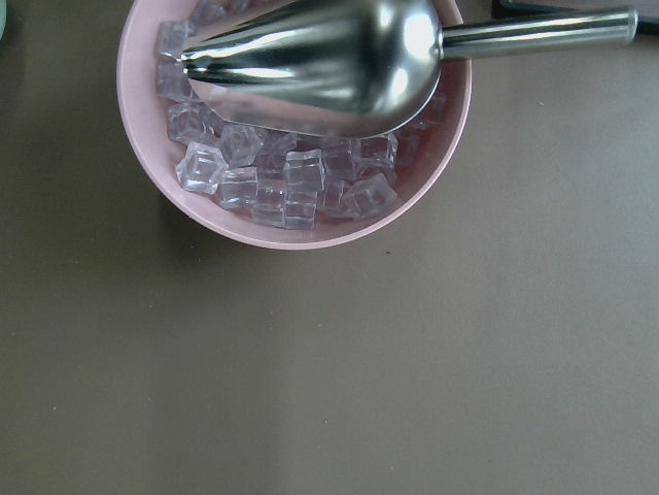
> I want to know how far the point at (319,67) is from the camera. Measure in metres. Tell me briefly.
0.249 m from the camera.
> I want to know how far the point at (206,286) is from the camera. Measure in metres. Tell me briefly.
0.354 m from the camera.
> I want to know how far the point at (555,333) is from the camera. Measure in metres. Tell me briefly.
0.354 m from the camera.
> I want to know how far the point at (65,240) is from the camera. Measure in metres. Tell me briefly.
0.355 m from the camera.
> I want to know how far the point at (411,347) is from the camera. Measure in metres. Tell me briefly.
0.352 m from the camera.
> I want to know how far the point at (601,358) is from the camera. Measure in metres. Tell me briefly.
0.353 m from the camera.
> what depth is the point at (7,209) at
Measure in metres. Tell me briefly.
0.356 m from the camera.
